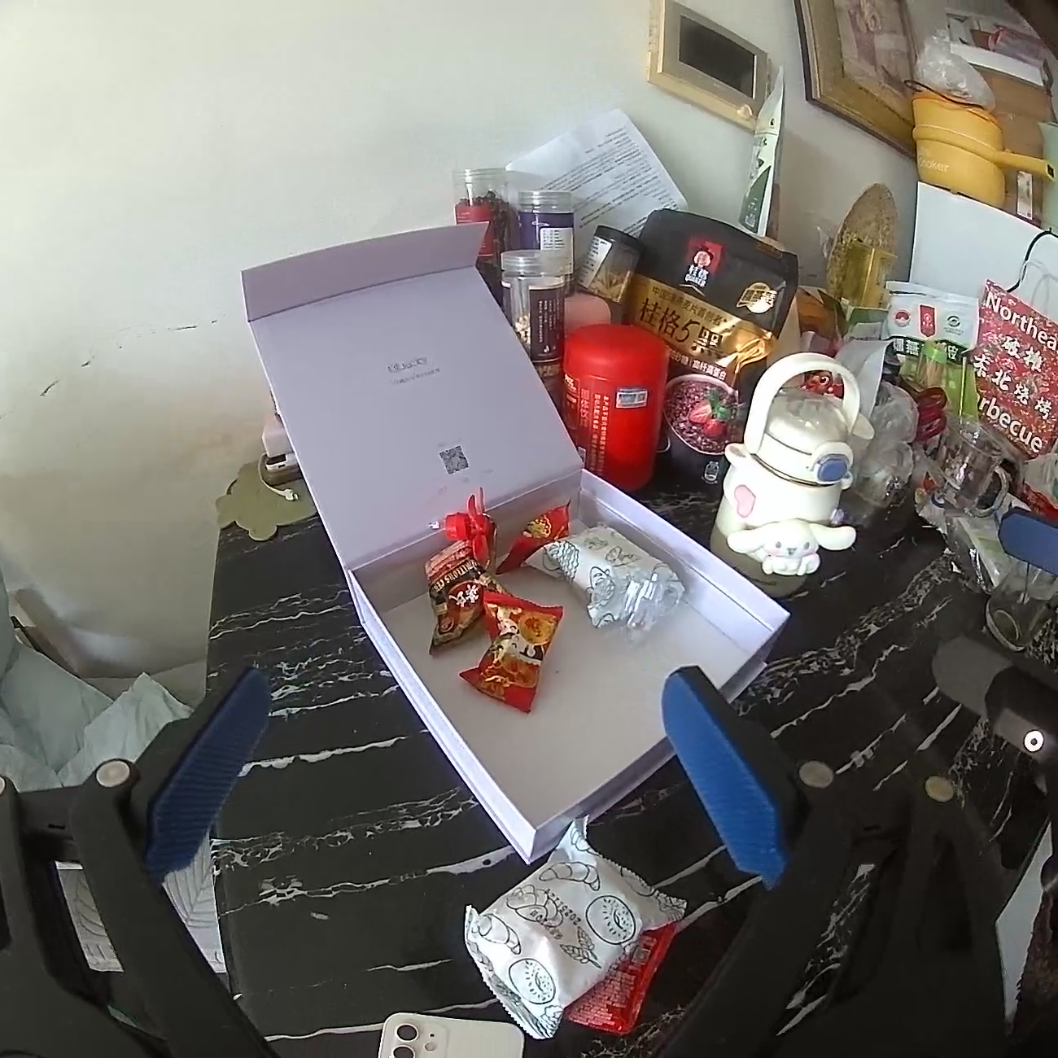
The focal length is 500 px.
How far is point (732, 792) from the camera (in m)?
0.07
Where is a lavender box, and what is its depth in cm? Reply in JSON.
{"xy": [412, 402], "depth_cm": 39.3}
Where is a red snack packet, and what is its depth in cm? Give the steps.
Position in the image: (521, 630)
Edge pixels: (495, 698), (523, 600)
Apparent size = √((523 − 495)² + (698 − 600)²) = 102 px
True size ≈ 6.8 cm
Distance = focal length × true size / apparent size = 500 × 6.8 / 102 = 33.3 cm
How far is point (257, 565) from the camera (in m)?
0.45
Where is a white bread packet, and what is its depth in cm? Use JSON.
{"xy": [548, 942], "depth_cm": 16.6}
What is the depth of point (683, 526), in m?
0.45
